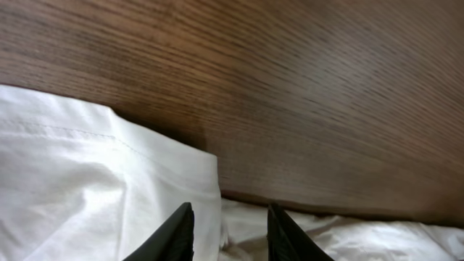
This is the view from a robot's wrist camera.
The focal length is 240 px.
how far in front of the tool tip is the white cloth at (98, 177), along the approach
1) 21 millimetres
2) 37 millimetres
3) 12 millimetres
2) 37 millimetres
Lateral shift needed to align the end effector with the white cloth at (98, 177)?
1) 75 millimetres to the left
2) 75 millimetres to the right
1) 75 millimetres to the left
